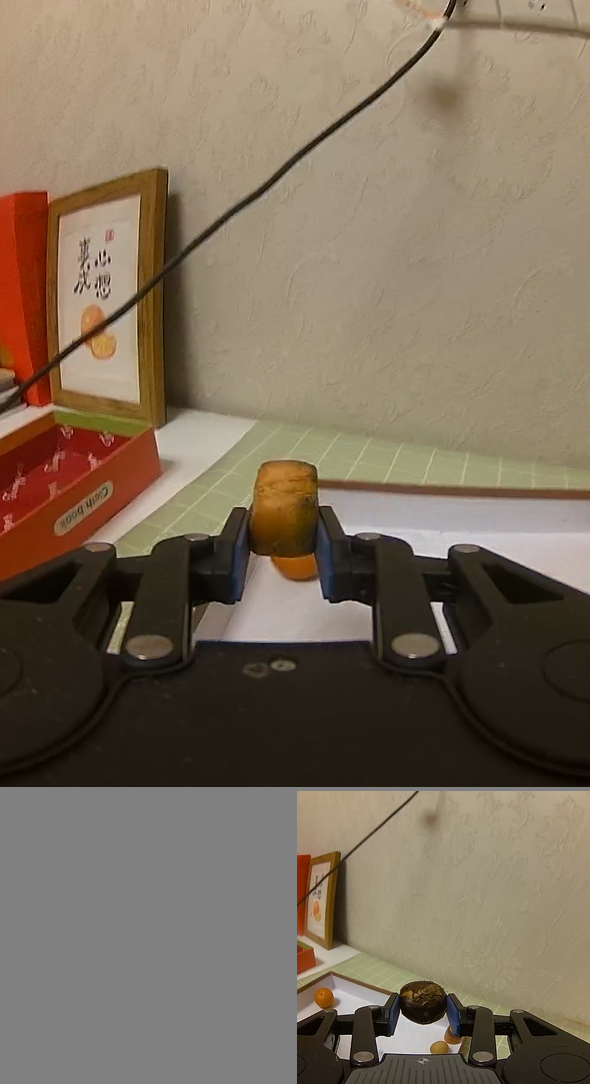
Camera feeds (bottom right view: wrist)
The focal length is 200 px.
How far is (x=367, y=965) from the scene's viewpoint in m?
0.550

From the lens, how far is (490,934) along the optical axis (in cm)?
43.2

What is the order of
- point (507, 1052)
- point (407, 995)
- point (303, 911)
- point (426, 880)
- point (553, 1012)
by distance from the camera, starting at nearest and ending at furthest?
point (407, 995), point (507, 1052), point (553, 1012), point (426, 880), point (303, 911)

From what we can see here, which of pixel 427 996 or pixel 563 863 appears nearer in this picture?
pixel 427 996

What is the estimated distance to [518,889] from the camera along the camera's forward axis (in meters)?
0.379

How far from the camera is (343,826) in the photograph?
0.600 m

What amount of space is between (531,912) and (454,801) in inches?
11.72

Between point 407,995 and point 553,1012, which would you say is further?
point 553,1012

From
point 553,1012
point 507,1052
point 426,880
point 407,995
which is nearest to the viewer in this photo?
point 407,995

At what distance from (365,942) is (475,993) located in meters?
0.409

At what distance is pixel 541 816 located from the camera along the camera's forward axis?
31.1 cm

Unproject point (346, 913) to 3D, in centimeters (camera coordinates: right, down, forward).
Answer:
(-35.3, -9.3, 68.7)

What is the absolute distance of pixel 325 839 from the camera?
676 mm

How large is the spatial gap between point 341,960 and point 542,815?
0.658 metres

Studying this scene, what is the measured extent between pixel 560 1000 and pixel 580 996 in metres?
0.049

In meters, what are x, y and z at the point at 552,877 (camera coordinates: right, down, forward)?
(0.210, -0.117, 0.335)

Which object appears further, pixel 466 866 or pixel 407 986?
pixel 466 866

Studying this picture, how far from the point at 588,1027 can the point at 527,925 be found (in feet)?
0.909

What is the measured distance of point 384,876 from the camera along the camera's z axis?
549mm

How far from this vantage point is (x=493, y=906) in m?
0.414

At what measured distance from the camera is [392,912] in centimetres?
56.4

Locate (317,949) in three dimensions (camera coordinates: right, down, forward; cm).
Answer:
(-45.8, 4.0, 64.1)

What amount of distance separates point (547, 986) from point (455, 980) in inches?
9.03
